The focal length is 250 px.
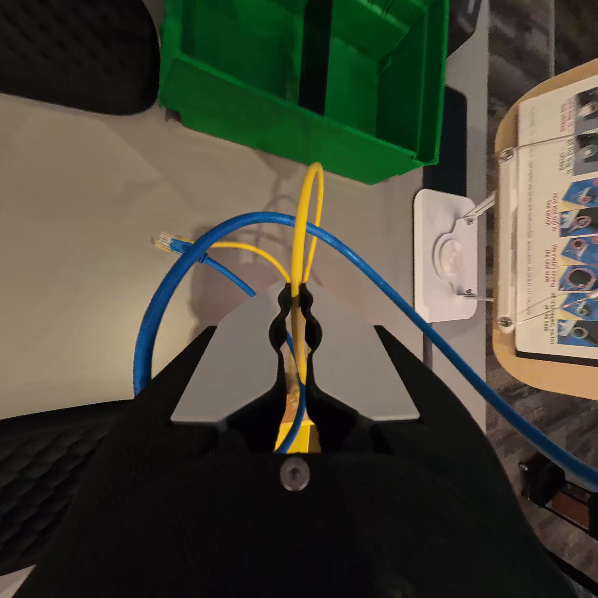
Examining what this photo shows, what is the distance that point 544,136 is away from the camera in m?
0.271

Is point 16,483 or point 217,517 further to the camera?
point 16,483

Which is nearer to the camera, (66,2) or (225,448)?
(225,448)

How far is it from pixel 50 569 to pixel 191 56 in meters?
0.393

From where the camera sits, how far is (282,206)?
32.4 centimetres

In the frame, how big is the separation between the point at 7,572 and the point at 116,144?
0.390 meters

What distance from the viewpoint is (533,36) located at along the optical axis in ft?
6.308

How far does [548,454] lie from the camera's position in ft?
0.296

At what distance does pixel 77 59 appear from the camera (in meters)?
0.223

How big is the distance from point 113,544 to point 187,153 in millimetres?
324

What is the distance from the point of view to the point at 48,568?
0.042m

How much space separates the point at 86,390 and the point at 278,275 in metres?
0.230

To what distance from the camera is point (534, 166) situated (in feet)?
0.908

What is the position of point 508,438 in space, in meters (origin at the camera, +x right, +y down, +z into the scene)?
(1.508, 1.005, 1.809)

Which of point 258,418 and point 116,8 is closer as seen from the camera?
point 258,418

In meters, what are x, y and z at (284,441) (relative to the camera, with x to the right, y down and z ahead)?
(-0.011, 0.105, 0.185)

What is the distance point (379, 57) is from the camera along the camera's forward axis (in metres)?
0.371

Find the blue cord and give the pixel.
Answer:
[420,323]
